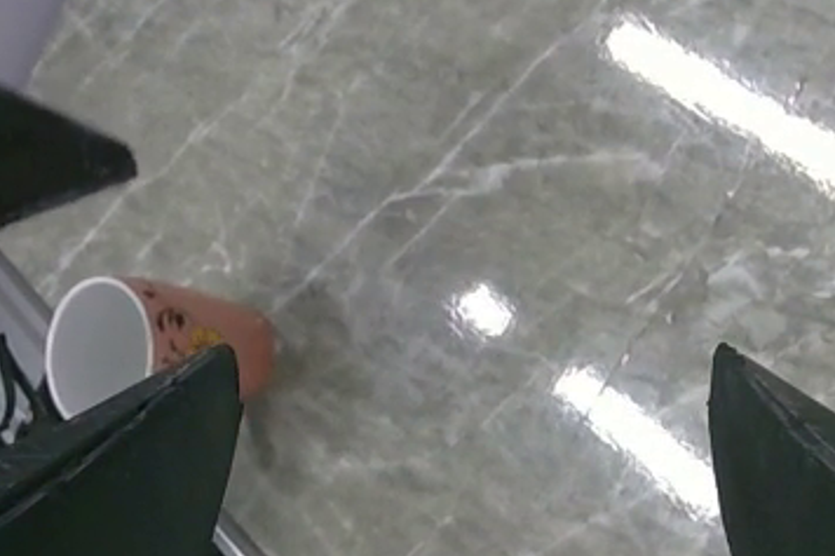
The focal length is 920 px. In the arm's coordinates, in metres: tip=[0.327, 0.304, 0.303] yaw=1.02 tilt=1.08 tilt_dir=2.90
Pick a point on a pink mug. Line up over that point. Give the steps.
Pink mug: at (120, 329)
Going straight down, the gripper lands at: (823, 371)
Gap right in the picture: about -0.340 m
Gap up in the picture: about 0.019 m
Picture right, in the arm's axes = (cos(yaw), sin(yaw)) = (cos(1.02), sin(1.02)) = (0.523, 0.852)
Picture up, in the arm's axes = (-sin(yaw), cos(yaw)) = (-0.852, 0.523)
Move = gap right * picture right + gap up * picture up = -0.340 * (0.523, 0.852) + 0.019 * (-0.852, 0.523) = (-0.194, -0.280) m
Target = tip + move = (0.327, 0.304) + (-0.194, -0.280) = (0.133, 0.024) m
Length of the move = sqrt((-0.194)^2 + (-0.280)^2) = 0.341 m
Already lined up (within 0.02 m)? 0.341 >= 0.02, so no
